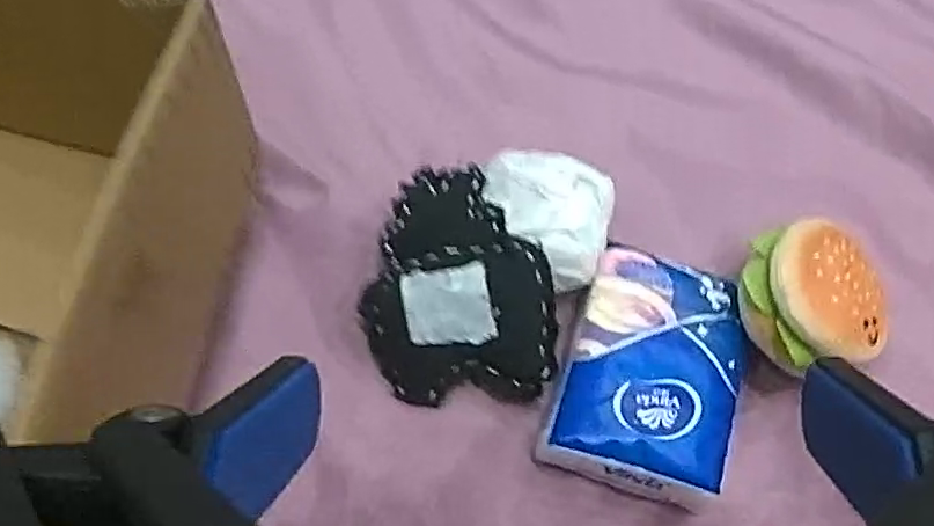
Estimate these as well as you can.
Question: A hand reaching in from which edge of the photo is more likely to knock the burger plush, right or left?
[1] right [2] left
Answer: 1

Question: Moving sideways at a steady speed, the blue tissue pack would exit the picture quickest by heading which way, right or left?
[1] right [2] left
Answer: 1

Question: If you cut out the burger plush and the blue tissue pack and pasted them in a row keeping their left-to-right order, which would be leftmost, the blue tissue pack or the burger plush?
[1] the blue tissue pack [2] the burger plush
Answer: 1

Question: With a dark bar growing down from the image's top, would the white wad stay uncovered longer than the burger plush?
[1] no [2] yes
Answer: 1

